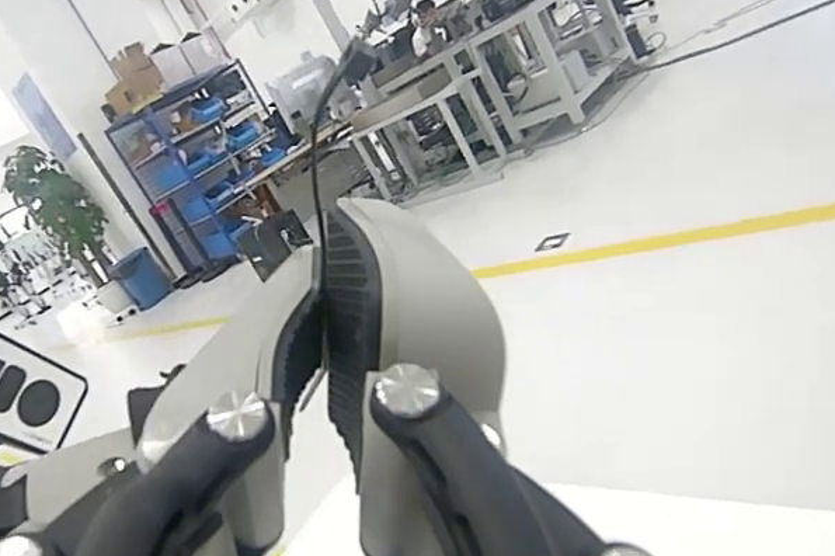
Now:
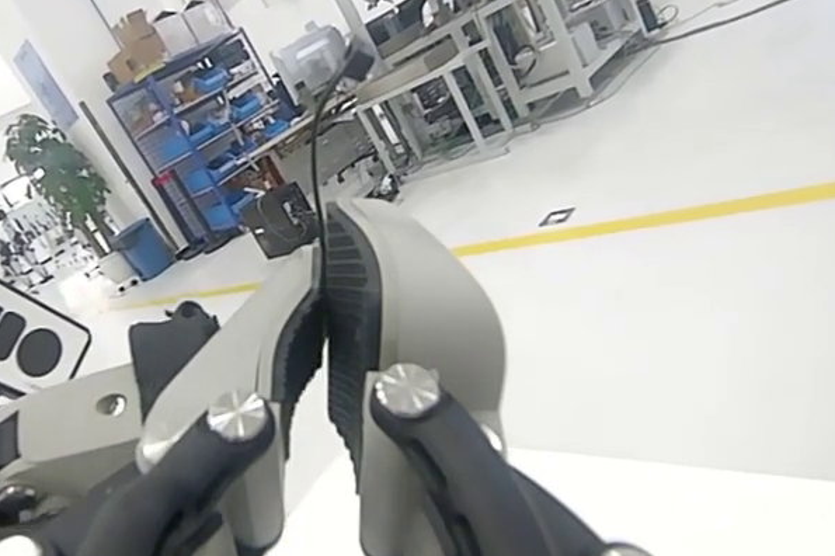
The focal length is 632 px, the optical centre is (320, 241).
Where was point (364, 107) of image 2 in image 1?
[359, 135]
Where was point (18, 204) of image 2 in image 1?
[16, 234]
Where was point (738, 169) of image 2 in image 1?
[730, 192]
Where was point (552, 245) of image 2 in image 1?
[548, 269]
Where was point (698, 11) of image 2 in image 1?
[686, 38]
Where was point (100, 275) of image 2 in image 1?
[98, 305]
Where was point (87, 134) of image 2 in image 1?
[85, 164]
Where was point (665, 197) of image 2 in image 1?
[659, 220]
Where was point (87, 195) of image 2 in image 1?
[85, 225]
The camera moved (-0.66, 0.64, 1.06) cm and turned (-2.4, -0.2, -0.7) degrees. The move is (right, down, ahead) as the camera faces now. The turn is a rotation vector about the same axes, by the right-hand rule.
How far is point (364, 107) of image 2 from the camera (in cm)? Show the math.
In image 1: (359, 135)
Lens distortion: small
Without the rotation = (359, 135) rotated by (2.4, 0.2, 0.7) degrees = (363, 108)
Shift in x = 363 - 364 = -1 px, too small to triangulate
Depth by eye ≈ 414.8 cm
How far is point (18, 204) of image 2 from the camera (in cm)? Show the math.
In image 1: (16, 234)
Lens distortion: small
Without the rotation = (16, 234) rotated by (2.4, 0.2, 0.7) degrees = (19, 204)
Shift in x = 19 - 18 = 1 px, too small to triangulate
Depth by eye ≈ 606.5 cm
